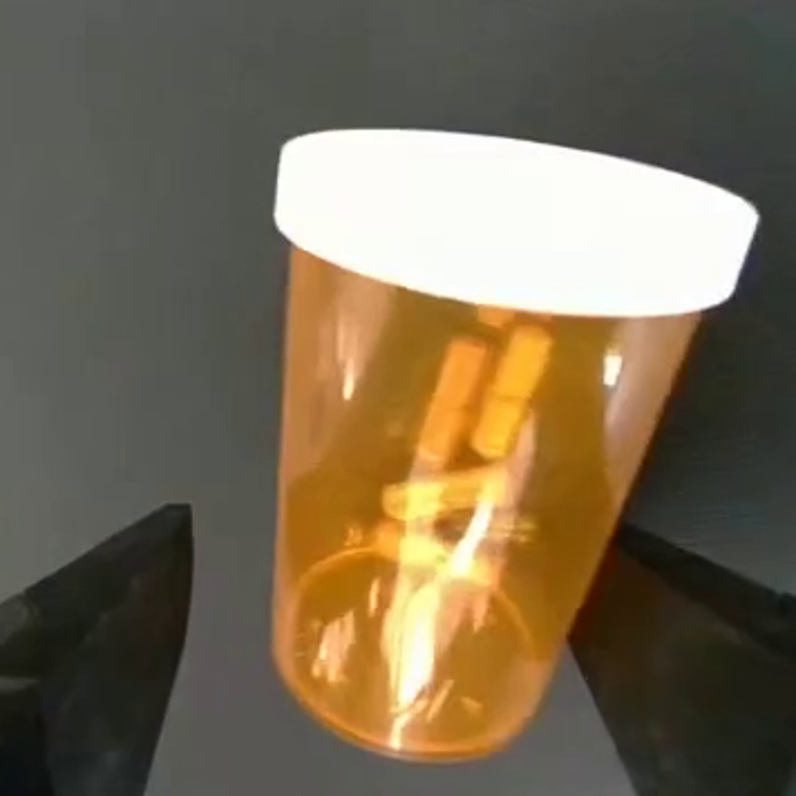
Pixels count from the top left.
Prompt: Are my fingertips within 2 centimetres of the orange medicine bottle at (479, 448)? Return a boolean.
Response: False

